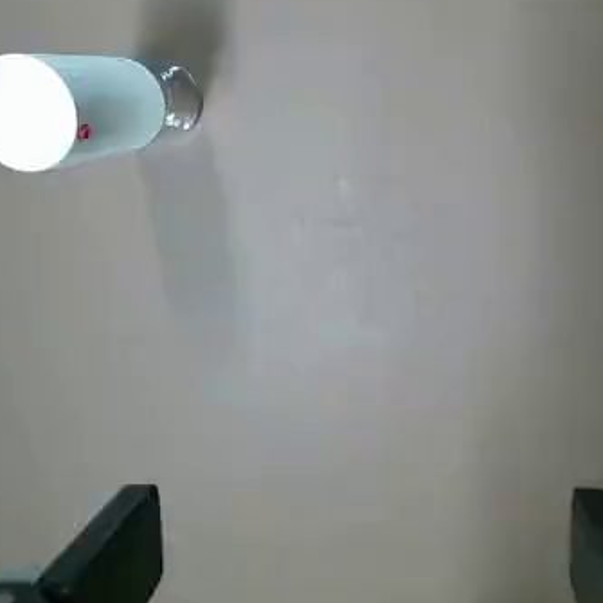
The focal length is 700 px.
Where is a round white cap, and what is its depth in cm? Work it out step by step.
Location: (18, 103)
Edges: (21, 54), (21, 170)
Apparent size = 170 - 54 = 116 px
Real size: about 5.7 cm
Distance from the camera = focal length * real size / apparent size = 700 * 5.7 / 116 = 34.4 cm
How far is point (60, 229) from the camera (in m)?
0.552
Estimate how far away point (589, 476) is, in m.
0.580
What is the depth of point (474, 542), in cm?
60.4
